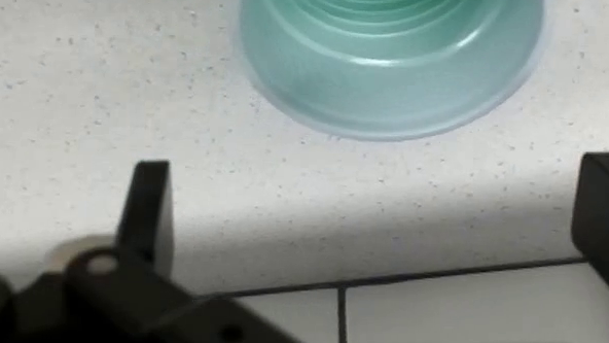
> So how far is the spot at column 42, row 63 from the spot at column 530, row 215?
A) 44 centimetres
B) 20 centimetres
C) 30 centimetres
C
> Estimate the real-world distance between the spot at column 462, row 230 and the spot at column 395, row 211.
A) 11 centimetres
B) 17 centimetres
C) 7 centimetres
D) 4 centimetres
D
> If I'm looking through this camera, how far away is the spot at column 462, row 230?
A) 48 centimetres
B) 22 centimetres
A
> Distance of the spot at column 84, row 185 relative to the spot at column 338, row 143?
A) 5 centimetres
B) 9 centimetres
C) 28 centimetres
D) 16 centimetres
D
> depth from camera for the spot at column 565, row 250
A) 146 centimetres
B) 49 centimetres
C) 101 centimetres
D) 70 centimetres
B
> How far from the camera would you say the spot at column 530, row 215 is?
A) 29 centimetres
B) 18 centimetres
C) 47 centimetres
C
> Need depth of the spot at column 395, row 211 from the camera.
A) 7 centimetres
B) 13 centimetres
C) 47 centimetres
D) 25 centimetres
C
